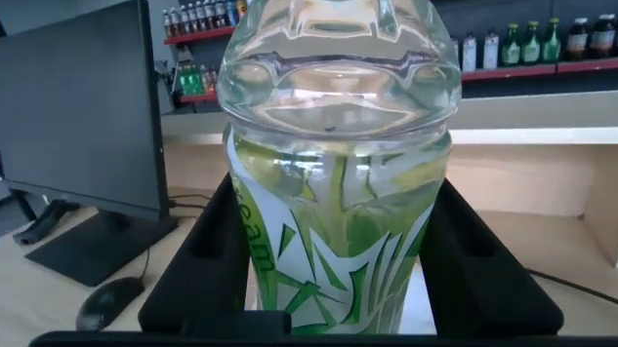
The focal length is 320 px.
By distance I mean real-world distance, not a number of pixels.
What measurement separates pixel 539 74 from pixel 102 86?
77.93 inches

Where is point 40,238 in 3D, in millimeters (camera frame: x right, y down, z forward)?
(-537, 130, 631)

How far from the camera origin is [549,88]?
5.518ft

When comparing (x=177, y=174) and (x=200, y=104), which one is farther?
(x=200, y=104)

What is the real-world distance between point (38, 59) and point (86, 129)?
17.2 centimetres

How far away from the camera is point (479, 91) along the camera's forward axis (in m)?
1.806

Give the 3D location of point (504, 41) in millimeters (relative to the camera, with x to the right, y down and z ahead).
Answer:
(1031, -698, 1665)

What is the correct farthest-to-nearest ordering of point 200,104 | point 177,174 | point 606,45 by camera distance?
point 200,104, point 606,45, point 177,174

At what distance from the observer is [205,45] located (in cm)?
217.1

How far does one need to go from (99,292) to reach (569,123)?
0.604m

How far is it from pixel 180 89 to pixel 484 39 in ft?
6.005

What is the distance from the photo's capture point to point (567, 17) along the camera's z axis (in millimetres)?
1600

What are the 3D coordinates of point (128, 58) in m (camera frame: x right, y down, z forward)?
(-0.215, -0.137, 0.376)

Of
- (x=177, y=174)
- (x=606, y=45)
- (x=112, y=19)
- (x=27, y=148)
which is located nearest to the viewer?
(x=112, y=19)

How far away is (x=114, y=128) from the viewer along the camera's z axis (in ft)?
1.367

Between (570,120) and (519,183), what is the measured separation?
12.1 cm

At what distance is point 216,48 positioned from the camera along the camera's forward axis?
7.095 ft

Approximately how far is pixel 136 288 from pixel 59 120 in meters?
0.296

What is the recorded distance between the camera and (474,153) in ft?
1.488

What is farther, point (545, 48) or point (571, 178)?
point (545, 48)

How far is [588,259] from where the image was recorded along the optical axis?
369 mm

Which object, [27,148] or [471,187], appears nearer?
[471,187]

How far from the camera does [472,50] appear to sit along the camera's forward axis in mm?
1665
